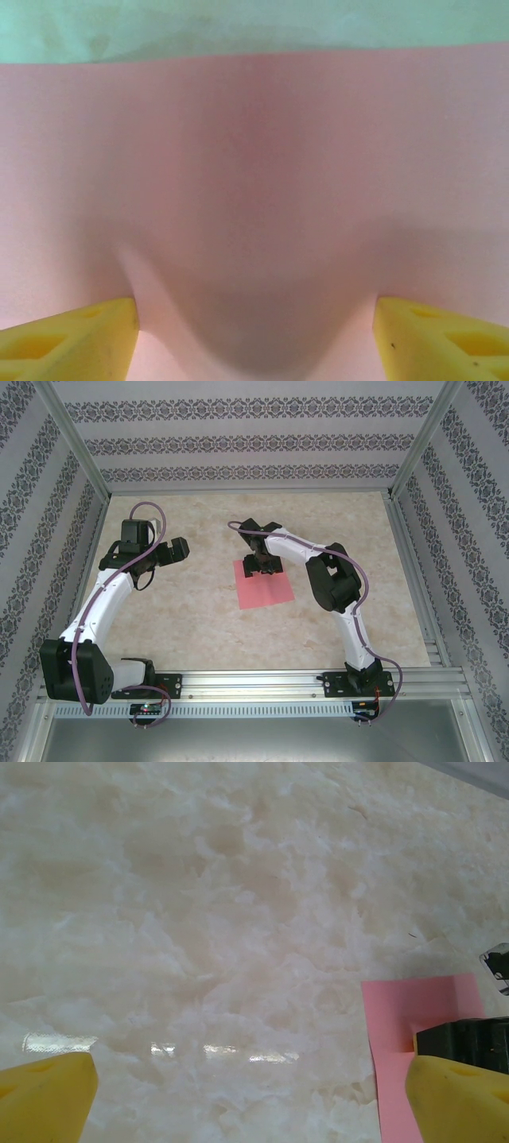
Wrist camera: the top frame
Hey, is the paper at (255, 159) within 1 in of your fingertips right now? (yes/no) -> No.
